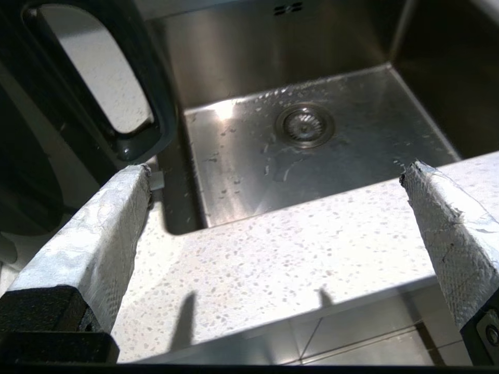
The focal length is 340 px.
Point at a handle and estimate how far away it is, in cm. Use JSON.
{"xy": [137, 146], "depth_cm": 26.5}
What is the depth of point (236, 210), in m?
0.597
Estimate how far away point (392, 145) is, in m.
0.639
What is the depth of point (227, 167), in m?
0.643
